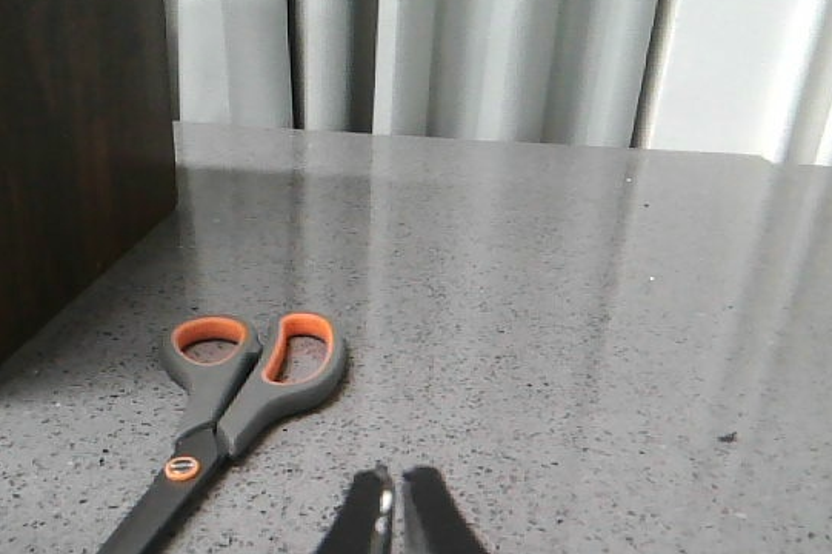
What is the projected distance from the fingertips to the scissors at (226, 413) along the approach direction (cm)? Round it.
14

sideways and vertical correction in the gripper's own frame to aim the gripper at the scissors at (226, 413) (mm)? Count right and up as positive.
(-60, -56)

